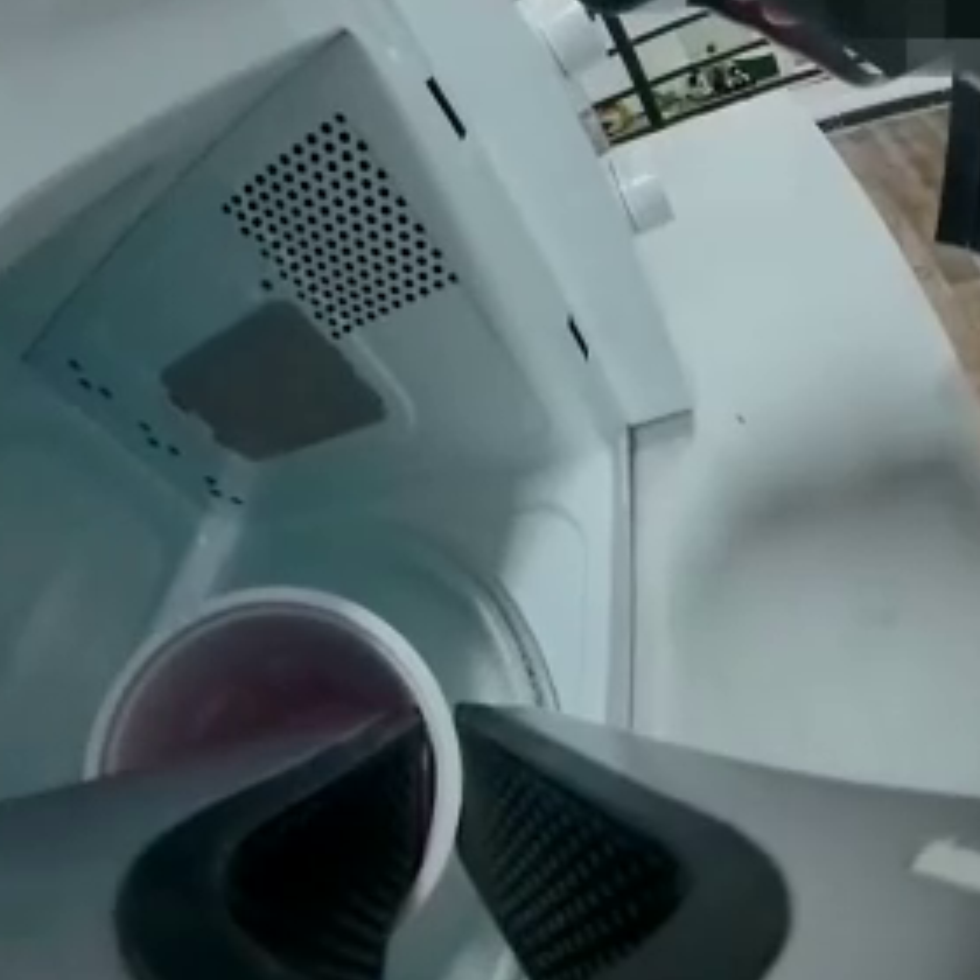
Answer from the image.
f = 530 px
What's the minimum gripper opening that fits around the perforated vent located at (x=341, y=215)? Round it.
0.06 m, roughly.
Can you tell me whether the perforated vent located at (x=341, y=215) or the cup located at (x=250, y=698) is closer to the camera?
Looks like the cup.
